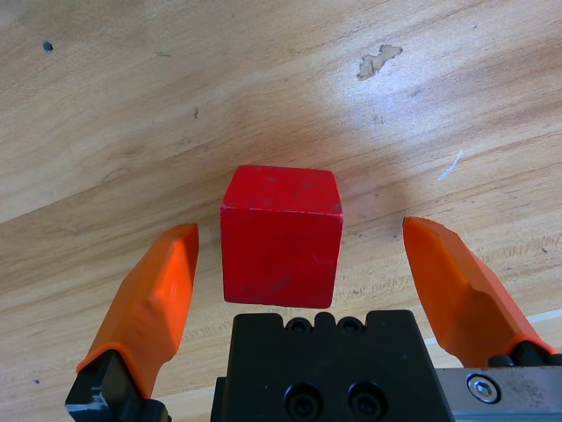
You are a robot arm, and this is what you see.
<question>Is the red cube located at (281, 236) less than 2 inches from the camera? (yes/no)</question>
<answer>No.</answer>
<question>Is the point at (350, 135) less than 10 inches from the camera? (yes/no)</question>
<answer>Yes.</answer>
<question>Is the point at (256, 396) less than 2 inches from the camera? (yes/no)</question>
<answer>No.</answer>
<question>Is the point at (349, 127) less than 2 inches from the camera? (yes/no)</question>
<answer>No.</answer>
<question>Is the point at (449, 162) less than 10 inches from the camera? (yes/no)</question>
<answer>Yes.</answer>
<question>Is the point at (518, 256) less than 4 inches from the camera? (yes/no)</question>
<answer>No.</answer>
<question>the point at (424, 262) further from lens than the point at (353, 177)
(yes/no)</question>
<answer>No.</answer>
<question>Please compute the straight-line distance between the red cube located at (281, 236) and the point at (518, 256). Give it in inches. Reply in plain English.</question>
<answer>The distance separating the red cube located at (281, 236) and the point at (518, 256) is roughly 4.8 inches.</answer>
